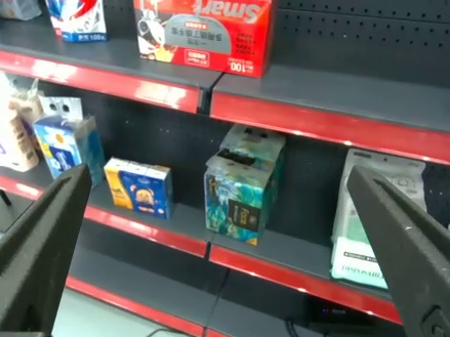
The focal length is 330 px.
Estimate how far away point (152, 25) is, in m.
0.573
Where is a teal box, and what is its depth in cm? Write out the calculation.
Position in the image: (68, 136)
Edges: (45, 157), (101, 143)
Size in pixels = sqrt((101 - 45)^2 + (157 - 143)^2) = 58 px
True size: about 14.9 cm
Depth = focal length * true size / size in pixels = 330 * 14.9 / 58 = 84.8 cm
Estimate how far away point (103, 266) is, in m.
1.143
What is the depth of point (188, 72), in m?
0.578
